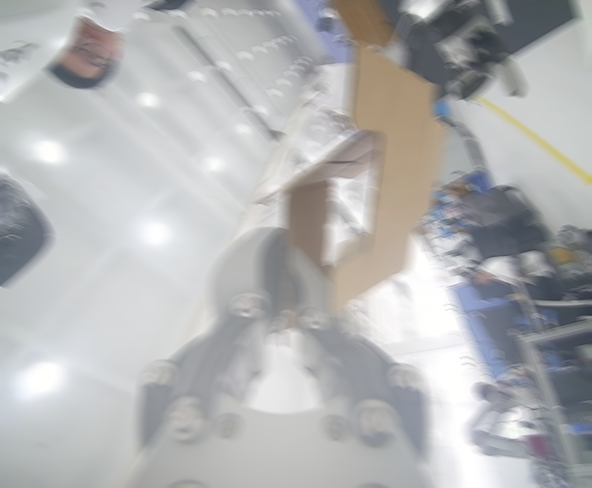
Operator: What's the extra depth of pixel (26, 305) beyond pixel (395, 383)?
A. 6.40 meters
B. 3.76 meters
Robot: B
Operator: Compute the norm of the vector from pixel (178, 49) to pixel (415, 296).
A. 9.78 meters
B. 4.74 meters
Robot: A
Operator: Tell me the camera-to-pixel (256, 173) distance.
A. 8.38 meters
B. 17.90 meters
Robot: A
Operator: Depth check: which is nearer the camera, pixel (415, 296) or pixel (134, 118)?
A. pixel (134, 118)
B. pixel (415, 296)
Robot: A
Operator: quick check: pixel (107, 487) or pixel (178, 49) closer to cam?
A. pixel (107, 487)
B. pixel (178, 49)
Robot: A
